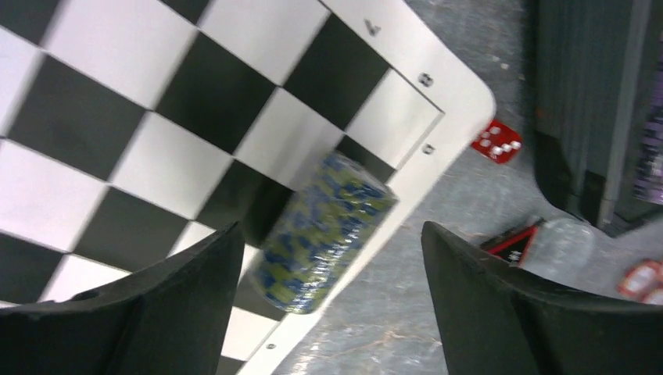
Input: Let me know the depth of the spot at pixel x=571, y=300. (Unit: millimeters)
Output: 66 millimeters.
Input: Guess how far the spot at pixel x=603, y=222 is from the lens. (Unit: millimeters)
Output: 153 millimeters.
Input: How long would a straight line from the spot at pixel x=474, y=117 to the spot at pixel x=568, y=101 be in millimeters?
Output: 40 millimeters.
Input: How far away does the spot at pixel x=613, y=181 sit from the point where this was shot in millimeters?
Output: 143 millimeters.
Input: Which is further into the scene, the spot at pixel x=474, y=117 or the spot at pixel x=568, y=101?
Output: The spot at pixel x=474, y=117.
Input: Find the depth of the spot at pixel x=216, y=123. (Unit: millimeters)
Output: 142 millimeters.
